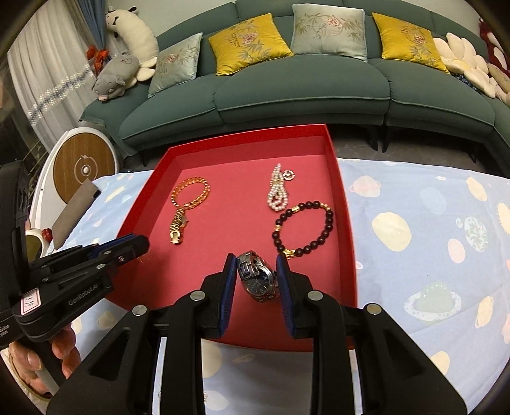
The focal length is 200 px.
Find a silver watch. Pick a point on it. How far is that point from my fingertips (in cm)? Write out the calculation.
Where the fingertips would meet: pixel (256, 261), depth: about 12.9 cm
Silver watch: pixel (258, 279), depth: about 12.0 cm
Forward = object depth - fingertip depth = 12.0 - 12.9 = -0.9 cm
Right of the fingertips: about 0.1 cm
Down from the fingertips: about 1.0 cm
Distance = sqrt(forward^2 + right^2 + down^2) = sqrt((-0.9)^2 + 0.1^2 + 1.0^2) = 1.3 cm
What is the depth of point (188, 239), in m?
0.224
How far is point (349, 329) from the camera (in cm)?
6.4
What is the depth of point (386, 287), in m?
0.134
